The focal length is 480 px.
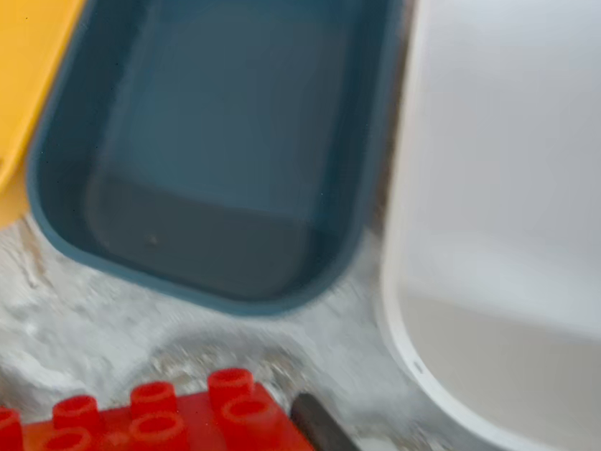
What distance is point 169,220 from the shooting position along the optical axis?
283 millimetres

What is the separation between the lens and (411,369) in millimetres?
215

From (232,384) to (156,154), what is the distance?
0.757ft

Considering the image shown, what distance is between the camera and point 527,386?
0.28 m

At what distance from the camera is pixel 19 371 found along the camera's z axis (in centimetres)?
25.7

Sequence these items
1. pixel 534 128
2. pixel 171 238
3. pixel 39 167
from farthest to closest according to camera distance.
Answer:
pixel 534 128 → pixel 171 238 → pixel 39 167

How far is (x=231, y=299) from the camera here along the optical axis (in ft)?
0.71

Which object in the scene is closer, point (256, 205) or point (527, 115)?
point (256, 205)

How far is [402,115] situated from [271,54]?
4.45 inches

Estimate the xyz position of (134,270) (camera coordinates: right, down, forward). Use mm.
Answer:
(-75, 20, 216)

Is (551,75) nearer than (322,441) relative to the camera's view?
No

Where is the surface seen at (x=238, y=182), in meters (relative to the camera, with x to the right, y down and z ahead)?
(-0.037, -0.024, 0.292)

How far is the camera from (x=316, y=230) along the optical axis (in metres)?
0.28

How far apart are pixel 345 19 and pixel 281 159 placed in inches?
3.92

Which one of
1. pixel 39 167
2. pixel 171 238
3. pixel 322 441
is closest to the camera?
pixel 322 441

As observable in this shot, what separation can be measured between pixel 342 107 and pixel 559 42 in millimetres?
123

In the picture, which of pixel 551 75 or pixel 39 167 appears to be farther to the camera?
pixel 551 75

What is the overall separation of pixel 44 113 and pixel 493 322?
24.6 cm

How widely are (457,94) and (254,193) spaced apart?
0.13 metres

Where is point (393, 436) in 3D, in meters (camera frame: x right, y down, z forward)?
(0.038, 0.091, 0.276)

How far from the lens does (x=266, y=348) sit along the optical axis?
27.7 centimetres

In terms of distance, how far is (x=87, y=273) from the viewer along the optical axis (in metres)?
0.27

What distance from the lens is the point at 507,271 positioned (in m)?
0.30
